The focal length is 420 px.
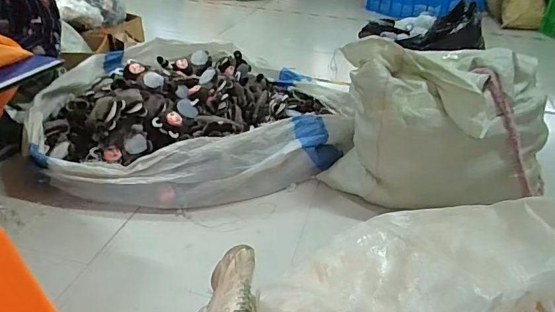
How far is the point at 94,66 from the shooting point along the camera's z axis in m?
1.982

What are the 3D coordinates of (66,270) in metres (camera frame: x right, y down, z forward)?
(-0.625, 0.338, 1.239)

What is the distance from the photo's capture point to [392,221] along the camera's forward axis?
1.170 metres

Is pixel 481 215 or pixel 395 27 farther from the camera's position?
pixel 395 27

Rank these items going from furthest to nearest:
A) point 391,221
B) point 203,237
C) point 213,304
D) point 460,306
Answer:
point 203,237
point 391,221
point 213,304
point 460,306

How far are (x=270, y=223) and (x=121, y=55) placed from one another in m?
1.254

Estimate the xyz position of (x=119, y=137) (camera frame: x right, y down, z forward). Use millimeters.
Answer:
(-571, -68, 1515)

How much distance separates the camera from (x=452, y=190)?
5.369ft

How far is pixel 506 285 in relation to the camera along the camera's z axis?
0.875 m

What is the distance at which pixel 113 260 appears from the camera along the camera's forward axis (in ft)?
4.228

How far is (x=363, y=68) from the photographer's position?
1416mm

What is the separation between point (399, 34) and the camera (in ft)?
6.153

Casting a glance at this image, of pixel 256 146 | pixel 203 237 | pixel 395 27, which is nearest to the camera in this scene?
pixel 203 237

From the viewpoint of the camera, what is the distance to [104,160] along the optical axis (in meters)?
1.484

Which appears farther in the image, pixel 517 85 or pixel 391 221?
pixel 517 85

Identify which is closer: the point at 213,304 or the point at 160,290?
the point at 213,304

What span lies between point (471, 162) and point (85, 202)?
1.411 meters

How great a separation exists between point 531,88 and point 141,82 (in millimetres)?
1426

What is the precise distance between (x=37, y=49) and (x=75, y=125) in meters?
0.327

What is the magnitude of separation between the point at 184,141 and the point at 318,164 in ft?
1.799

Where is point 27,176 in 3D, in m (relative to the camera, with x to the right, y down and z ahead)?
(-0.977, 0.079, 1.635)

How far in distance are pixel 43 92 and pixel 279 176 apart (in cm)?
101.9

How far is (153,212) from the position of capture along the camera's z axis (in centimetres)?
150.3
